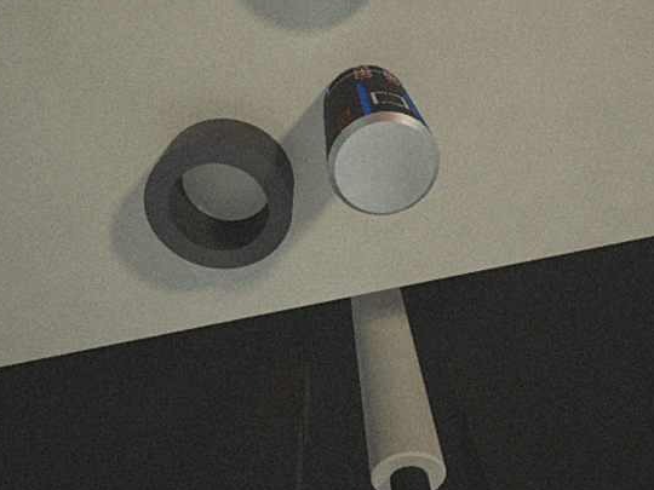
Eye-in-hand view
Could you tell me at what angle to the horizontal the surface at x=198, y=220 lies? 90 deg
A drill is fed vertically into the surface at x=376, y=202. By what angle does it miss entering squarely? 0 deg
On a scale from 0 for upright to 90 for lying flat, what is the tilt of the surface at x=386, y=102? 0 deg
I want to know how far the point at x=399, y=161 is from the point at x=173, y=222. 19.3 centimeters
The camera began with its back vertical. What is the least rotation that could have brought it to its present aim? 57 deg
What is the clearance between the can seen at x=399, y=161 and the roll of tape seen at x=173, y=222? 4.2 centimeters
